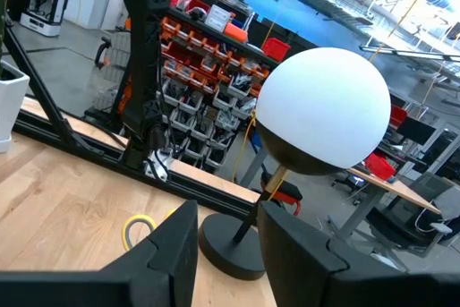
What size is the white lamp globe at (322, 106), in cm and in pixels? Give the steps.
Actual size ≈ 17.9 cm
Edge pixels: (306, 51), (340, 168)
Size in the image = √((340 - 306)² + (168 - 51)²) = 122 px
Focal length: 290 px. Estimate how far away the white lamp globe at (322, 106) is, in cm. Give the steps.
Depth = focal length · actual size / size in the image = 290 · 17.9 / 122 = 42.5 cm
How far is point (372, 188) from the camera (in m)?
2.787
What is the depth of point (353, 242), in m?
2.908
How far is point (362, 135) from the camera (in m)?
0.397
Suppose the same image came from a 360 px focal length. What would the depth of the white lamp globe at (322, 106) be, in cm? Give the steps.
Depth = focal length · actual size / size in the image = 360 · 17.9 / 122 = 52.8 cm
